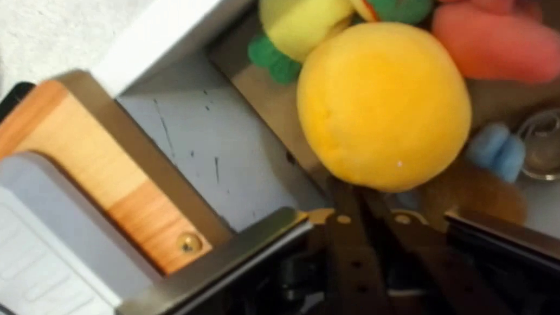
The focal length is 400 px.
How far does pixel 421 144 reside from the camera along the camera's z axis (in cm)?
12.9

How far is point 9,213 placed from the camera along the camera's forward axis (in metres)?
0.116

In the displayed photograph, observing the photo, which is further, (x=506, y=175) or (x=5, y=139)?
(x=506, y=175)

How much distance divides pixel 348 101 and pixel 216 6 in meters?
0.050

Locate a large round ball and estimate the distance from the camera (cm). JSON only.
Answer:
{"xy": [384, 106], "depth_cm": 12.8}

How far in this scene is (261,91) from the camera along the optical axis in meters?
0.193

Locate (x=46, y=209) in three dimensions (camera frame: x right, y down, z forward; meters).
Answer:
(-0.067, 0.015, 0.116)

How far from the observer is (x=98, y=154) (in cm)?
11.8

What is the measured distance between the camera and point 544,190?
0.183 meters

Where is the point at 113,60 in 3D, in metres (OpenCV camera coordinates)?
(-0.049, -0.028, 0.119)

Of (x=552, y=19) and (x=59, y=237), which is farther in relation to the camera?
(x=552, y=19)

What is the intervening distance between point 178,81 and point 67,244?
2.83 inches

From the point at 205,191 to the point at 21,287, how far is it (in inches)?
2.52

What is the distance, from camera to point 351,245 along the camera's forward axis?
0.344 ft

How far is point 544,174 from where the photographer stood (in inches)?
7.35

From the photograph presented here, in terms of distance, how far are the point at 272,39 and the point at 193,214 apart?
72 mm

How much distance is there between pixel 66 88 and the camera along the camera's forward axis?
0.112 m
